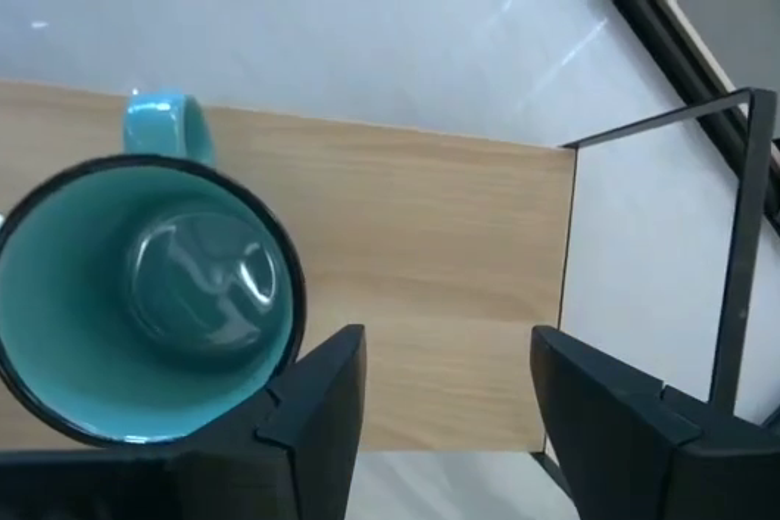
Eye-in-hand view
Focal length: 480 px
Question: would 90 mm of forward travel leave the gripper short of the teal mug located at (139, 295)
Answer: Yes.

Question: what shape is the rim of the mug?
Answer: the mug's rim is round, like a circle.

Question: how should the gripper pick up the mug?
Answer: pinch its handle or rim gently

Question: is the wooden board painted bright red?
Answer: no, it's a light tan wood colour

